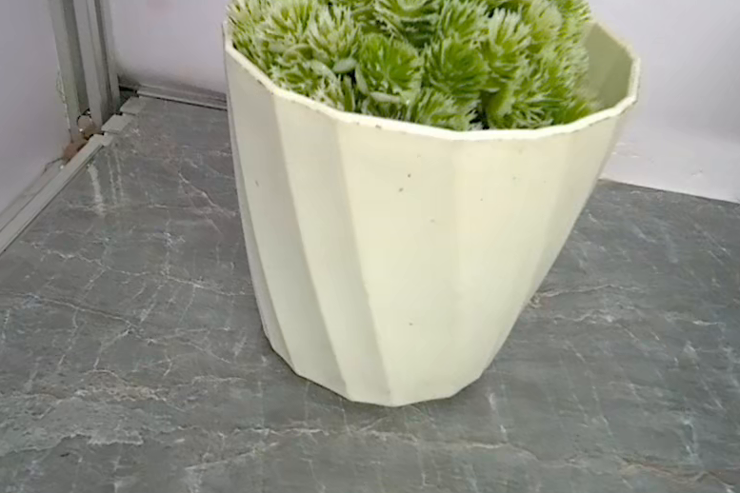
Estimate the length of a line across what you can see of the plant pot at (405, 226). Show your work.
True size ≈ 10.9 cm
Edge pixels: (242, 227), (580, 210)
Size in pixels = √((580 − 242)² + (227 − 210)²) = 338 px
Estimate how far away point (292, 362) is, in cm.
25.9
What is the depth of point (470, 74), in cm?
17.2
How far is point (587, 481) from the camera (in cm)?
24.0
